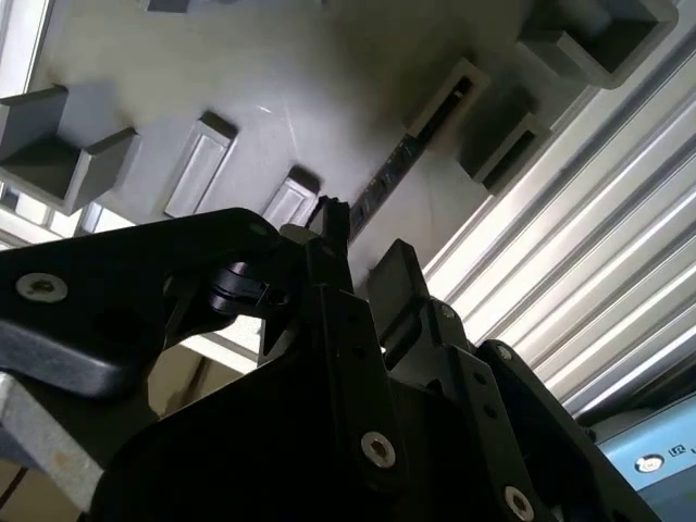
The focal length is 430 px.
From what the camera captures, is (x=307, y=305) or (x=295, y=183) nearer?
(x=307, y=305)

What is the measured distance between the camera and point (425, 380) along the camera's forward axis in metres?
0.101

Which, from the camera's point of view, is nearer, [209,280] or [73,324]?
[73,324]

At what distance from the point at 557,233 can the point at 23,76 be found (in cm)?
27.6

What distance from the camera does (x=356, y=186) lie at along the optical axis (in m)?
0.214

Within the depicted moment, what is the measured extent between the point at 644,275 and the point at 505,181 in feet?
0.407

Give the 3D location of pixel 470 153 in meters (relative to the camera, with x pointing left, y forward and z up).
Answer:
(-0.059, 0.204, 0.051)

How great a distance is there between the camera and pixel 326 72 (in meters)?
0.189

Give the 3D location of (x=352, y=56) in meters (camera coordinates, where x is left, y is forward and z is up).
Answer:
(-0.003, 0.185, 0.088)

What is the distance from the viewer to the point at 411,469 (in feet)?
0.227

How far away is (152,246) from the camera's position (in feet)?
0.280

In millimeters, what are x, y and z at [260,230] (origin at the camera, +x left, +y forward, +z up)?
(21, 107, 7)

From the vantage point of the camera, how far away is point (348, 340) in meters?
0.082

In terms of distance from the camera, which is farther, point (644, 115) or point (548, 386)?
point (548, 386)

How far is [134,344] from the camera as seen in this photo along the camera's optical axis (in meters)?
0.066

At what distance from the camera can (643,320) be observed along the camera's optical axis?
260 millimetres

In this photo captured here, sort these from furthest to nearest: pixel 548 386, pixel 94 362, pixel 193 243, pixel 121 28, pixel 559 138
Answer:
pixel 548 386 > pixel 559 138 > pixel 121 28 > pixel 193 243 > pixel 94 362

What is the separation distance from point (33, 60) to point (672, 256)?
0.339 meters

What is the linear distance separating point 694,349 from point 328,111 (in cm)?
27.1

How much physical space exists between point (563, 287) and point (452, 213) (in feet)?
0.287

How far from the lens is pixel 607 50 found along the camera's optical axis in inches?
6.39

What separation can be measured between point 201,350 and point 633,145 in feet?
0.889

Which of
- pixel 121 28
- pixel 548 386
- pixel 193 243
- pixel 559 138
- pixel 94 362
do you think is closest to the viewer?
pixel 94 362
